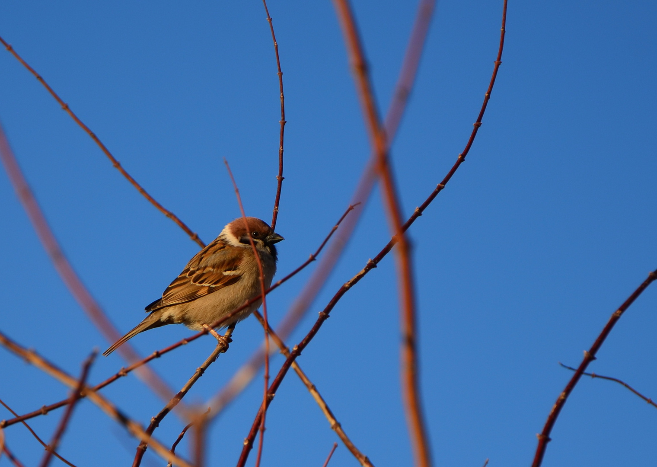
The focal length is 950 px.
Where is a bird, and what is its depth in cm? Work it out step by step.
Position in the image: (215, 280)
Edges: (105, 355), (276, 233)
Span in the image = √((276 − 105)² + (355 − 233)²) = 210 px
Physical span ≈ 12.8 cm
Depth = focal length × physical span / span in the image = 950 × 12.8 / 210 = 57.9 cm
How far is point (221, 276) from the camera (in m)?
0.579
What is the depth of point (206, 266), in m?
0.589
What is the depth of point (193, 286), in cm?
58.1
